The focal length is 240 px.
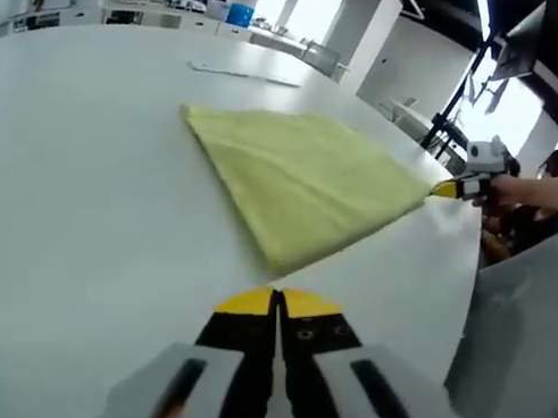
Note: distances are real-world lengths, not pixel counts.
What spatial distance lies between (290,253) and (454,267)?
0.245 metres

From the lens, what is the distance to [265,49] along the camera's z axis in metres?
0.907

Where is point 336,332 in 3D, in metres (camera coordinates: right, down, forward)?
(0.021, 0.046, 0.079)

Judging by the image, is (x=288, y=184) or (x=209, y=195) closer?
(x=209, y=195)

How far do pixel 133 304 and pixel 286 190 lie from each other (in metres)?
0.159

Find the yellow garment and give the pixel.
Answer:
(301, 177)

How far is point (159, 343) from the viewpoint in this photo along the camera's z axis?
96 mm

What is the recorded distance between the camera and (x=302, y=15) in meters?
4.498

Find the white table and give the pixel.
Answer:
(51, 183)

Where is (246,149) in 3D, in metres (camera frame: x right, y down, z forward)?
(-0.034, -0.061, 0.238)

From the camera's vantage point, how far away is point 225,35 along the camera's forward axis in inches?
75.14

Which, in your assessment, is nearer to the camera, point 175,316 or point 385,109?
point 175,316

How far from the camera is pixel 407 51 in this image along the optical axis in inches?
143.03

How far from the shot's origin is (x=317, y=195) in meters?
0.232

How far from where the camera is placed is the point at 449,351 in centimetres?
14.6

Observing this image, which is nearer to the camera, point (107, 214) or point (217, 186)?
point (107, 214)

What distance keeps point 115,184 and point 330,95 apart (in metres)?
0.633

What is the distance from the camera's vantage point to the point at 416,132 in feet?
7.019

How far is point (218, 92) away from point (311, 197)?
0.237 m
